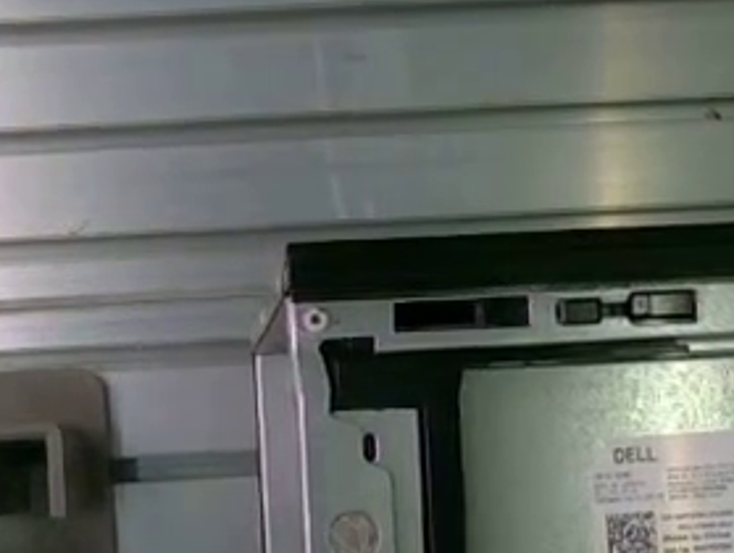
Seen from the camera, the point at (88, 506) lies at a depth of 348 millimetres.
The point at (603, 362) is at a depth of 220 millimetres.
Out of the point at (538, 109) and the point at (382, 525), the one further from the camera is the point at (538, 109).
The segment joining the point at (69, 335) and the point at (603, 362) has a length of 208 millimetres.
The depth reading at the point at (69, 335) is 361 millimetres.
